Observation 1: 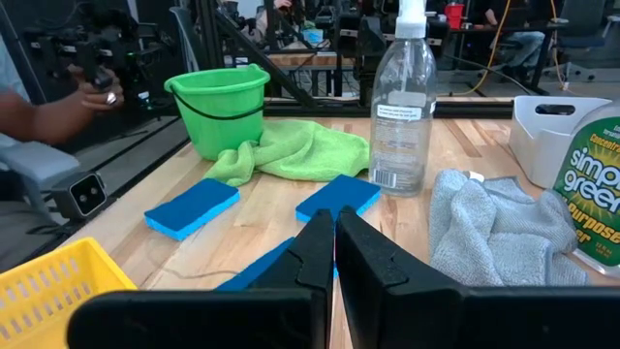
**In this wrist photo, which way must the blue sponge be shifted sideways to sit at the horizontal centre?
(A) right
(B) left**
(A)

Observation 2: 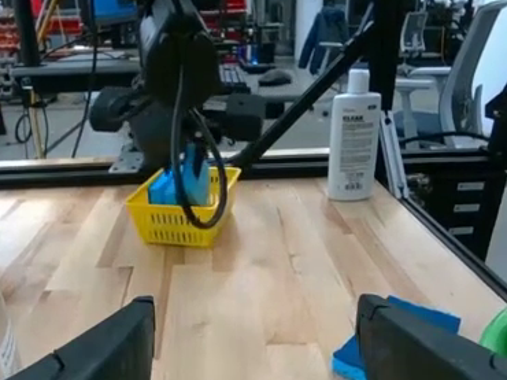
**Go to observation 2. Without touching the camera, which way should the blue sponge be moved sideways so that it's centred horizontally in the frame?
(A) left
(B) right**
(A)

